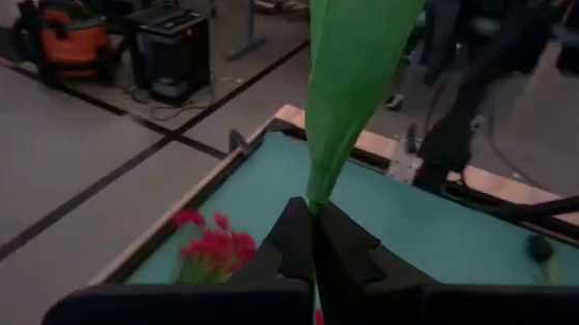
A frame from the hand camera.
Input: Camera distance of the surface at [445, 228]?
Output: 0.63 meters.
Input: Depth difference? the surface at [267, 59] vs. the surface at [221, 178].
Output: 2.70 meters.
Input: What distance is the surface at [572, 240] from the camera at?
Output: 0.64 meters.
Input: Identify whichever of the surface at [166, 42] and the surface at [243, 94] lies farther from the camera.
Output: The surface at [243, 94].
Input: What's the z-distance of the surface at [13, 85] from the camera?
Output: 2.48 meters.
